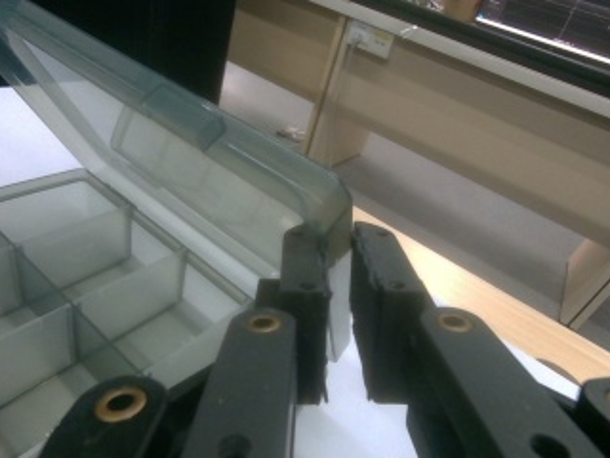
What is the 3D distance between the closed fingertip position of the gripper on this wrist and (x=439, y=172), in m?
2.473

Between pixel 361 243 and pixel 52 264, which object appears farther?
pixel 52 264

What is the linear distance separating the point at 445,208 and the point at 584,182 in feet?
2.476

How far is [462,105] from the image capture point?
1456 mm

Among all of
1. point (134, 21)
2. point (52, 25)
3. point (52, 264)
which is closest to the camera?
point (52, 25)

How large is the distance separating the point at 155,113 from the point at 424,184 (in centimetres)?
225.1

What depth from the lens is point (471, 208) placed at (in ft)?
7.096

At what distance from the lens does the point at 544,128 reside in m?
1.348

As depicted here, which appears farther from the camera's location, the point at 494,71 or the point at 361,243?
the point at 494,71

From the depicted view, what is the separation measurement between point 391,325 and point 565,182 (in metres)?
1.563

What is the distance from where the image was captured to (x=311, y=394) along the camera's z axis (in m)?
0.080

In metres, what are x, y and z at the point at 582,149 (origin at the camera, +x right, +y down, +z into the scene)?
(0.876, -0.250, 1.314)

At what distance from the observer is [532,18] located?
1546 millimetres

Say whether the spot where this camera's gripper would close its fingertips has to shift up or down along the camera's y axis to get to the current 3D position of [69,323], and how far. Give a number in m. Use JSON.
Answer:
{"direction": "down", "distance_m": 0.035}

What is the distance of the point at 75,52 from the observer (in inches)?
5.08

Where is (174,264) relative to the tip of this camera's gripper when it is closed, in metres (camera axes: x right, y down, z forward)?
(-0.077, 0.012, 0.109)

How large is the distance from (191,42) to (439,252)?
1211mm

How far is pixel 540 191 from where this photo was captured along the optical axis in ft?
4.702

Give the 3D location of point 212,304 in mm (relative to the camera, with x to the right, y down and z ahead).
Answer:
(-52, 42, 230)

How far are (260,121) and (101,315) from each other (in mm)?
2215

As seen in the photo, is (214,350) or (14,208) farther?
(14,208)

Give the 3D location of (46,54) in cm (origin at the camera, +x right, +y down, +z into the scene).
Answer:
(-9.0, -6.1, 14.2)

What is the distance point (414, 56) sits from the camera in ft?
4.820

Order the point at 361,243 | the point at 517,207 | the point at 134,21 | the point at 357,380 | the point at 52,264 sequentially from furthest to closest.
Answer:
the point at 517,207
the point at 134,21
the point at 357,380
the point at 52,264
the point at 361,243

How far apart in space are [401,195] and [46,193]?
1.917m

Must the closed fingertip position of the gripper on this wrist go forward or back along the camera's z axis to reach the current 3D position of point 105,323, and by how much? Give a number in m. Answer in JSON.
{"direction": "forward", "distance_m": 0.089}

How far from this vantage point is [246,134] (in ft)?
0.354
